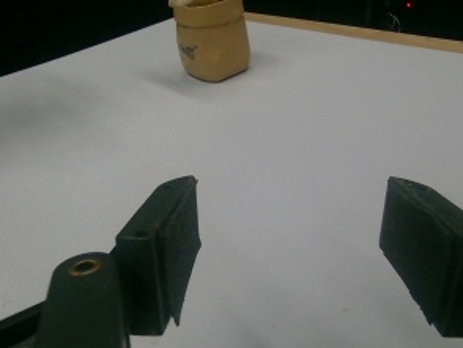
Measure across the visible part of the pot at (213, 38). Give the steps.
Real size: about 7.2 cm
Edge pixels: (179, 44), (246, 33)
Size in the image = sqrt((246 - 179)^2 + (44 - 33)^2) = 68 px
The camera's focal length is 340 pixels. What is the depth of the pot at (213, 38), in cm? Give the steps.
Distance = focal length * real size / size in the image = 340 * 7.2 / 68 = 36.0 cm
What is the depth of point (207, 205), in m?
0.225
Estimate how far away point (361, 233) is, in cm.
19.2
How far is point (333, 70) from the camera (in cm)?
36.7
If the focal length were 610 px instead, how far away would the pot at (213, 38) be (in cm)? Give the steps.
Distance = focal length * real size / size in the image = 610 * 7.2 / 68 = 64.6 cm
